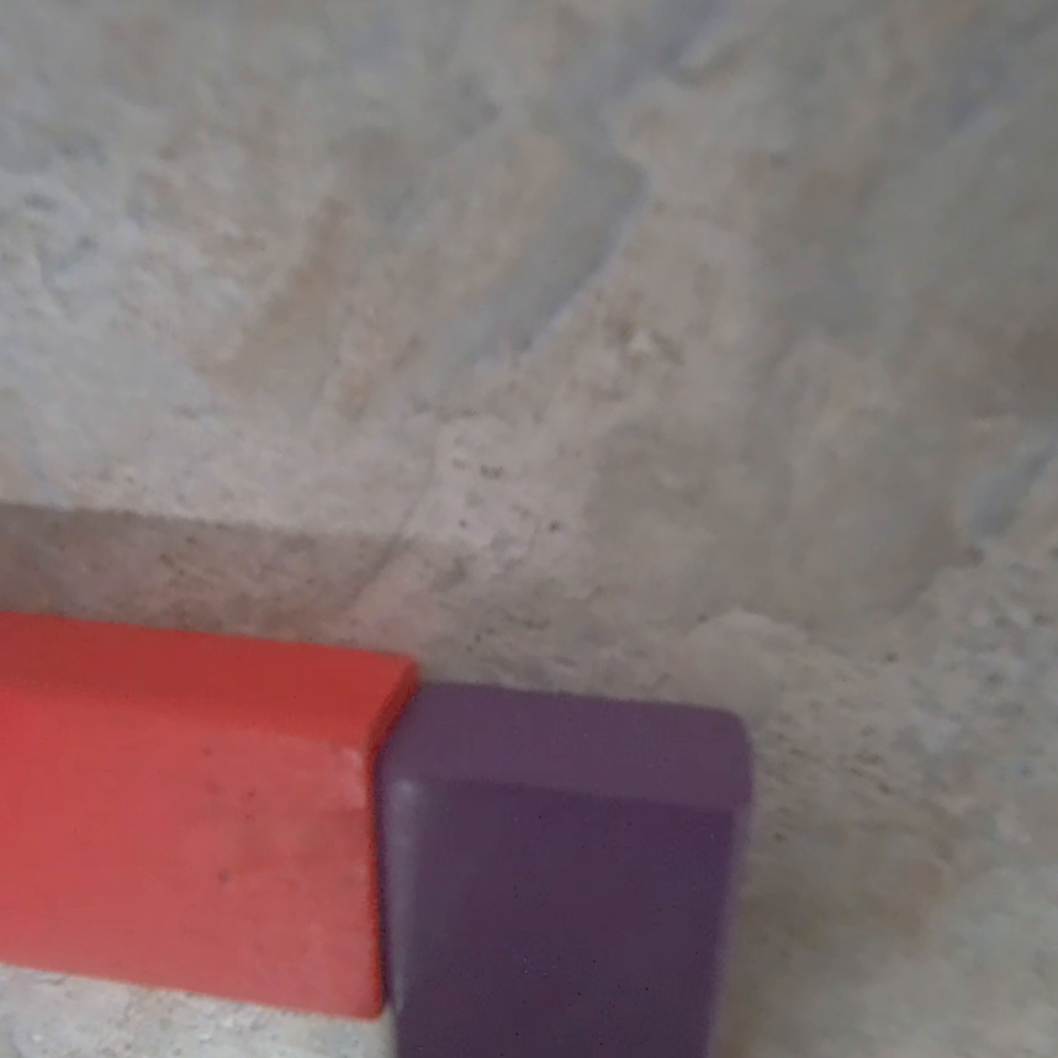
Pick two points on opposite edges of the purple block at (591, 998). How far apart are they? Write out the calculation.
Physical span ≈ 2.9 cm
Edges: (389, 967), (715, 1017)
Span in the image = √((715 − 389)² + (1017 − 967)²) = 330 px
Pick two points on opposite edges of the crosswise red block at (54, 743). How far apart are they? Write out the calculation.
Physical span ≈ 3.2 cm
Edges: (30, 966), (68, 619)
Span in the image = √((68 − 30)² + (966 − 619)²) = 349 px
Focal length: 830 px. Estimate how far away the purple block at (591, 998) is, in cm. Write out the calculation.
Distance = focal length × physical span ÷ span in the image = 830 × 2.9 ÷ 330 = 7.3 cm
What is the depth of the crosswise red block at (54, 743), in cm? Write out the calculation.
Distance = focal length × physical span ÷ span in the image = 830 × 3.2 ÷ 349 = 7.6 cm
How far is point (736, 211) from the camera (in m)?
0.063
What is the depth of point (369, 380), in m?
0.072
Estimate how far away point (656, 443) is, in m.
0.070
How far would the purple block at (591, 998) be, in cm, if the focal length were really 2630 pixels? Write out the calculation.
Distance = focal length × physical span ÷ span in the image = 2630 × 2.9 ÷ 330 = 23.1 cm
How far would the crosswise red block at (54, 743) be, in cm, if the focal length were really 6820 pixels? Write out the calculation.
Distance = focal length × physical span ÷ span in the image = 6820 × 3.2 ÷ 349 = 62.5 cm
